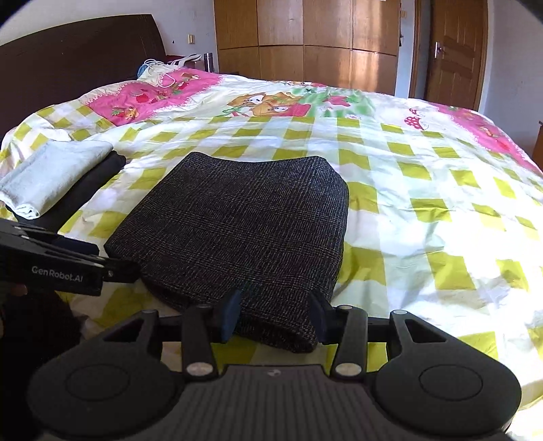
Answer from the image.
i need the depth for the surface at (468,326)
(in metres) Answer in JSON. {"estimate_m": 0.171}
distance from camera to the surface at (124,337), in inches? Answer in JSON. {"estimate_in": 2.8}
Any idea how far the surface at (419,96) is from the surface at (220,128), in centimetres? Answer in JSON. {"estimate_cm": 261.8}
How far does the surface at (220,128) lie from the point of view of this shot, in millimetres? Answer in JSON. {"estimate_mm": 555}
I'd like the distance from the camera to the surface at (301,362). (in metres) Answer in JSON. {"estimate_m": 0.171}
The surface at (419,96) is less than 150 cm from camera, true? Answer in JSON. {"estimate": false}
